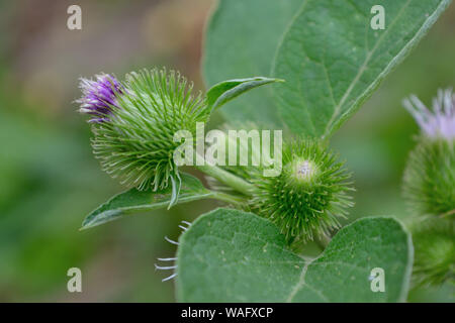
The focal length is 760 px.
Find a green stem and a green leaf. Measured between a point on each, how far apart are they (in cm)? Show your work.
Green stem: pixel (228, 179), depth ≈ 16.3 cm
Green leaf: pixel (282, 272), depth ≈ 14.3 cm
Offset in the image plane ≈ 2.0 cm
Depth offset = 16.3 − 14.3 = 2.0 cm
Straight-line distance = √(offset in the image plane² + depth offset²) = √(2.0² + 2.0²) = 2.8 cm
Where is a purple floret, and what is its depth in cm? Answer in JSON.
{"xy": [99, 96], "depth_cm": 15.5}
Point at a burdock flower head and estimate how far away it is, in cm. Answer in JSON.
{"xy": [141, 124], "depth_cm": 15.4}
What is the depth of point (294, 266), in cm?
14.7
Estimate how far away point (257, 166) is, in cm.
16.1
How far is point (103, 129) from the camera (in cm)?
15.4
